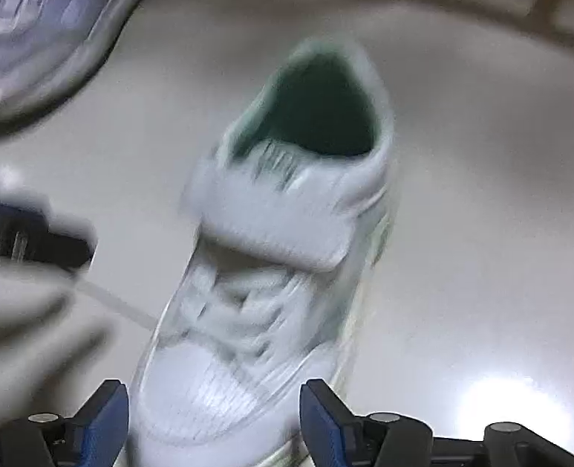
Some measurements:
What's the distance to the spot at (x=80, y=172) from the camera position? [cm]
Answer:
Approximately 30.1 cm.
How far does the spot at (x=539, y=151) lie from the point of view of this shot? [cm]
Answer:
Approximately 25.7 cm.
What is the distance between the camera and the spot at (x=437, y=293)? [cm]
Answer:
Approximately 23.0 cm.
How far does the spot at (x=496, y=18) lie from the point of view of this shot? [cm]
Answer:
Approximately 31.1 cm.
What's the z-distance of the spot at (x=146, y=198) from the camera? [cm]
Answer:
Approximately 28.2 cm.
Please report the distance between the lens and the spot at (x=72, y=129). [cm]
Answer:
Approximately 32.2 cm.
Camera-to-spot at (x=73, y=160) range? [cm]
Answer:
Approximately 30.8 cm.
